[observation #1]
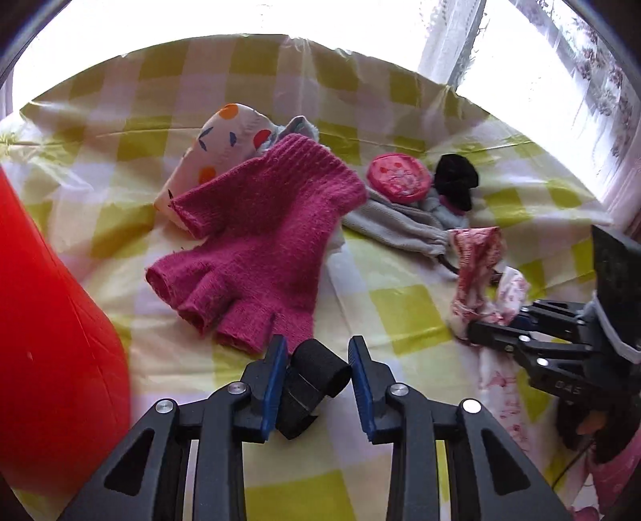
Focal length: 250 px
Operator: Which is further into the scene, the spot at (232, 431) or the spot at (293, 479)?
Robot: spot at (293, 479)
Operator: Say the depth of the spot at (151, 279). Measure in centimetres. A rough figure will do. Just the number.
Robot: 12
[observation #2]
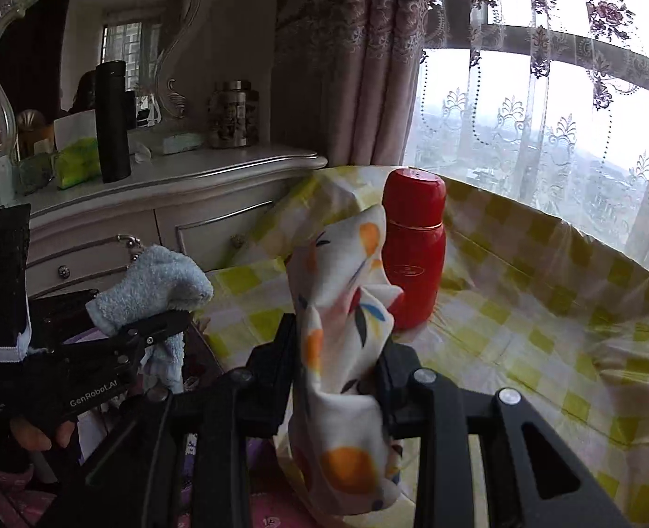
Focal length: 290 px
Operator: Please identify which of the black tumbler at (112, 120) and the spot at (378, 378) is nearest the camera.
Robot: spot at (378, 378)
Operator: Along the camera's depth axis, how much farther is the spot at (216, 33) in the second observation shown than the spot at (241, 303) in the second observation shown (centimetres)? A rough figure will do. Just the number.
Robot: 18
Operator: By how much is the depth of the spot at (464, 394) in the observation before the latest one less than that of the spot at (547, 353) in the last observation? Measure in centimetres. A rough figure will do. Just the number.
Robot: 23
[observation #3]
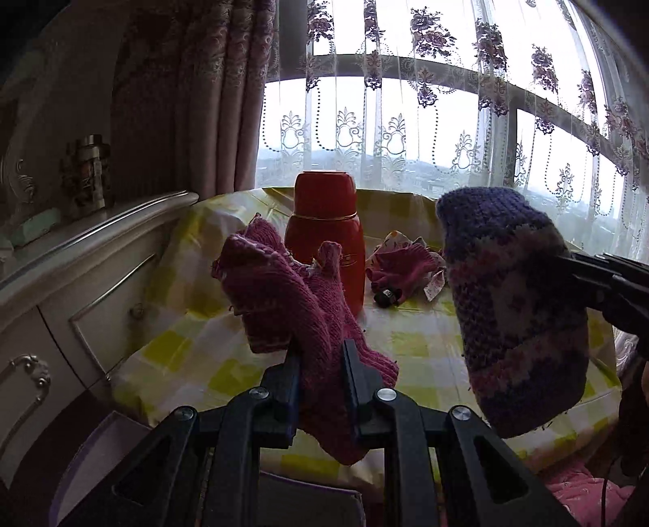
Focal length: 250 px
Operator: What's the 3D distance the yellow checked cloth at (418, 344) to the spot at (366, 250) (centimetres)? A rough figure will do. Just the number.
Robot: 30
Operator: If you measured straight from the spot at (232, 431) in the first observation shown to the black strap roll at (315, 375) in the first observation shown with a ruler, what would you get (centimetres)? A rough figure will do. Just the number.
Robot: 5
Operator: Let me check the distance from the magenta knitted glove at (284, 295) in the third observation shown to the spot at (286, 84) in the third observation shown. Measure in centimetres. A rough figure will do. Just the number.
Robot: 73
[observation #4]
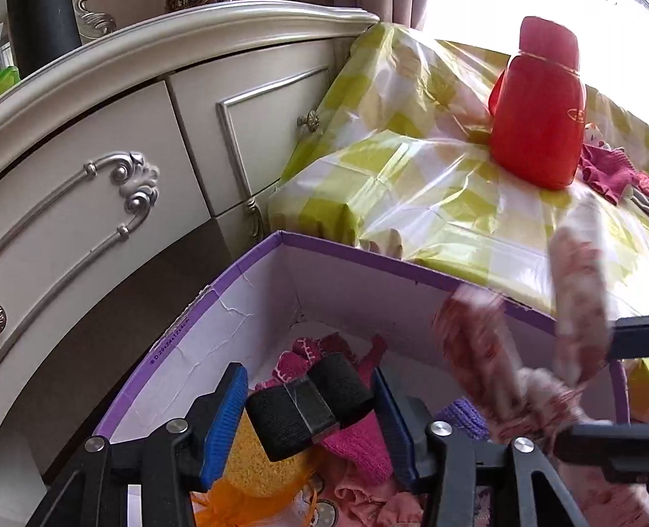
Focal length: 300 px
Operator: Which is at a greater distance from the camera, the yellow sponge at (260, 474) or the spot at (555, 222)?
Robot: spot at (555, 222)
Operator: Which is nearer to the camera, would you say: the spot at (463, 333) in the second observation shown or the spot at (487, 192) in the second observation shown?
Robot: spot at (463, 333) in the second observation shown
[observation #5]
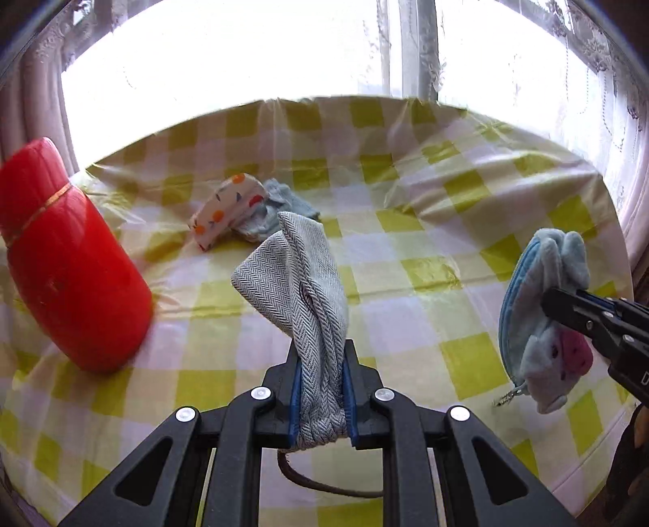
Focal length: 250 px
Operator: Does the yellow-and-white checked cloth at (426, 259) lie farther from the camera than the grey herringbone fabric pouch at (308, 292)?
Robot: Yes.
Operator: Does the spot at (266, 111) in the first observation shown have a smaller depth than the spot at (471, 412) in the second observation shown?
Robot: No.
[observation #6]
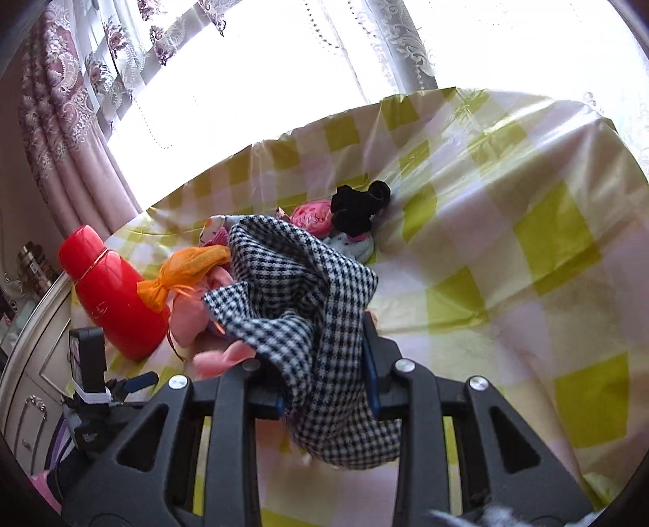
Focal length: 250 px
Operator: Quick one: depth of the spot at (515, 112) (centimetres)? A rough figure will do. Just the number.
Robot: 14
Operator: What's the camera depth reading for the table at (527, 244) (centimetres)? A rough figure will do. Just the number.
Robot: 13
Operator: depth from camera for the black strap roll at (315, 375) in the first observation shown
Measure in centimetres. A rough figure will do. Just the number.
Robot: 11
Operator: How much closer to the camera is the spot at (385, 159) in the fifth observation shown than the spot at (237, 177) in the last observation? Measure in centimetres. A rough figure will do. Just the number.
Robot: 9
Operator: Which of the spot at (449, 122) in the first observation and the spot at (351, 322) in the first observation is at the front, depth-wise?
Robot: spot at (351, 322) in the first observation
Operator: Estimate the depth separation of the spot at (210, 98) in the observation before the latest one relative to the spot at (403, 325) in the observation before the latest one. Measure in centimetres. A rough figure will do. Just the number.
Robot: 15
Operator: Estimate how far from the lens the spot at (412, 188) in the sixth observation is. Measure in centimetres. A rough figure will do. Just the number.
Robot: 28
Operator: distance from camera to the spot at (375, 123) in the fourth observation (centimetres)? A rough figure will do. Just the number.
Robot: 33
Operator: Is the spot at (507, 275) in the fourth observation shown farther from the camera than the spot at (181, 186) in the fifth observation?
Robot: No.
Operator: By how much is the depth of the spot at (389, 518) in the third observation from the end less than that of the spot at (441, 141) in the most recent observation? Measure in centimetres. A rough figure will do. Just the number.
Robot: 12
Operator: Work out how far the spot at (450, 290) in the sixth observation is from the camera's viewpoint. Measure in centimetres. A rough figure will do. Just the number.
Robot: 21
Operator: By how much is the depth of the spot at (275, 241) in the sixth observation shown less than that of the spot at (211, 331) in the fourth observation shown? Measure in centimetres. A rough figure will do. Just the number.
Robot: 8
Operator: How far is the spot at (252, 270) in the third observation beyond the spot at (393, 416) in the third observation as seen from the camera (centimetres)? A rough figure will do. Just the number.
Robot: 5
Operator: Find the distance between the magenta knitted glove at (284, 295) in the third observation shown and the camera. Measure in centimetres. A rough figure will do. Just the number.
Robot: 12
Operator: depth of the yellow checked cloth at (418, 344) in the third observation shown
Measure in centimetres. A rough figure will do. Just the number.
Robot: 35
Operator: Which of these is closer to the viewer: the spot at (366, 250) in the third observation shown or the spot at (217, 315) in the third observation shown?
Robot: spot at (217, 315) in the third observation shown
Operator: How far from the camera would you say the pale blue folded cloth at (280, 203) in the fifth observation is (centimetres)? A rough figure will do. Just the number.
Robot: 32
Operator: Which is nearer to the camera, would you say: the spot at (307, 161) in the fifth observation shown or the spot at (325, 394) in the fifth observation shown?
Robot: spot at (325, 394) in the fifth observation shown
